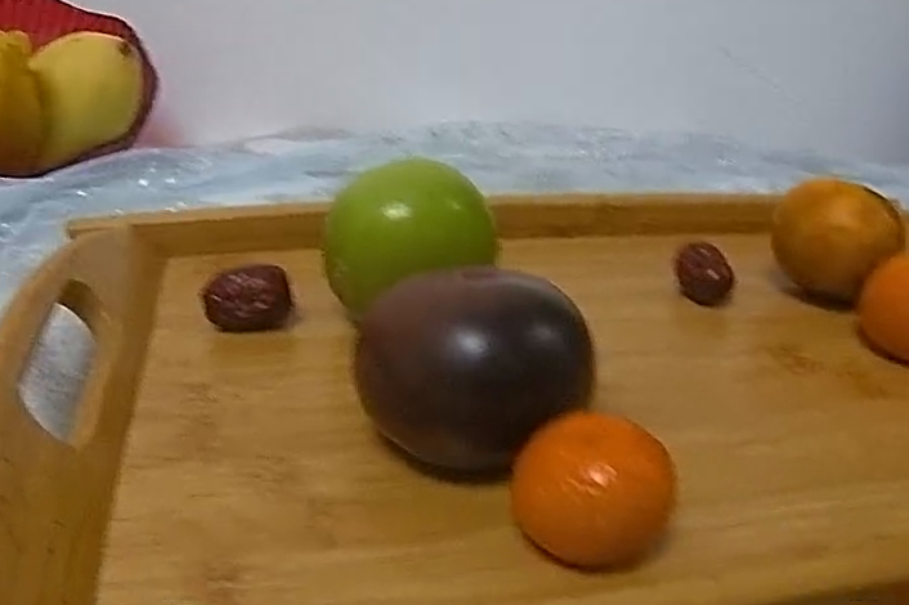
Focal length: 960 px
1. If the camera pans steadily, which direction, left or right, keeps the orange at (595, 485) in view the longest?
right
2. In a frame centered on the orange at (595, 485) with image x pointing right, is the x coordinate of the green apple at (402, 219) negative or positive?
negative
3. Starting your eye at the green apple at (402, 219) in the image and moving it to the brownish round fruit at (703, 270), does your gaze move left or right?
right
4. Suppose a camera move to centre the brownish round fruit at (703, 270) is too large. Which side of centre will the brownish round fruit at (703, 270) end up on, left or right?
left
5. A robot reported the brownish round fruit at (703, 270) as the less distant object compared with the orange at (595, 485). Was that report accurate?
no
